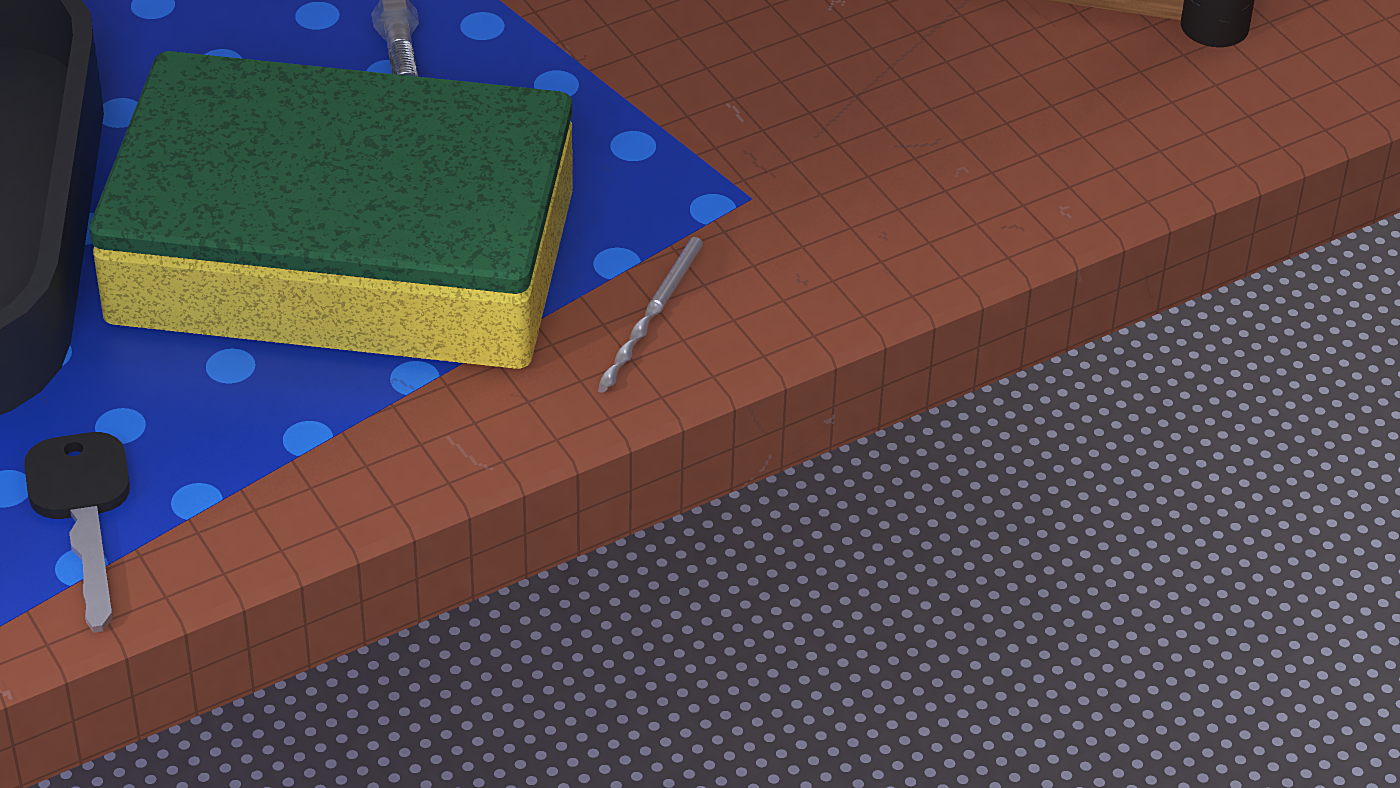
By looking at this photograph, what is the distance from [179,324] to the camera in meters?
0.71

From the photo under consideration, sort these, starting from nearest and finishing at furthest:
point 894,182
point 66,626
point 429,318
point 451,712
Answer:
point 66,626, point 429,318, point 894,182, point 451,712

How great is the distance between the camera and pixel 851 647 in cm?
155.7

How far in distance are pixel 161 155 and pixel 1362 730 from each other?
0.94 metres

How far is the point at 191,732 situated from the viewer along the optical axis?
4.966ft

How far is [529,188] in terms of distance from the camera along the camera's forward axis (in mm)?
705

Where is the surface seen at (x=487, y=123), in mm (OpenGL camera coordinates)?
(-46, 59, -720)

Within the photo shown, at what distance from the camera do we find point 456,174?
2.323 ft

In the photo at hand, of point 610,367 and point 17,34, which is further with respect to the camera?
point 17,34

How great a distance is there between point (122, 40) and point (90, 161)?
0.168 feet

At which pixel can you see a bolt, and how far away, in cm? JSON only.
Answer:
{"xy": [397, 33], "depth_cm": 77.4}

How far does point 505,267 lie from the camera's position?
0.69 m

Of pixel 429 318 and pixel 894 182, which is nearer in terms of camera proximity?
pixel 429 318

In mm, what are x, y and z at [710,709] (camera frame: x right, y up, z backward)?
(5, -146, -1529)

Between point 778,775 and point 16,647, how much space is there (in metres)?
0.88

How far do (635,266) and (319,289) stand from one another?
0.07 meters

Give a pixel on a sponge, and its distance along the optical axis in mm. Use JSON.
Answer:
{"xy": [336, 209], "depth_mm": 699}

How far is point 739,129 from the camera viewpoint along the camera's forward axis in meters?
0.77

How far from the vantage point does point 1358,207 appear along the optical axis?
30.70 inches
